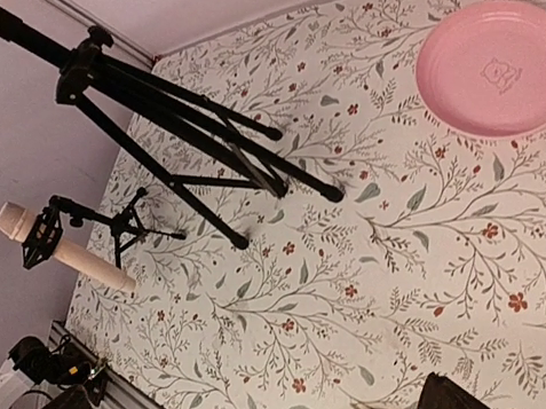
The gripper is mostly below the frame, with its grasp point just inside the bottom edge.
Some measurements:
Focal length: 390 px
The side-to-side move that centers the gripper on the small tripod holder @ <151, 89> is 0.09 m to the left.
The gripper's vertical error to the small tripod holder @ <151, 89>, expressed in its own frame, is 0.04 m up.
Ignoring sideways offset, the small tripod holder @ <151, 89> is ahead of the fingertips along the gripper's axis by 0.28 m.
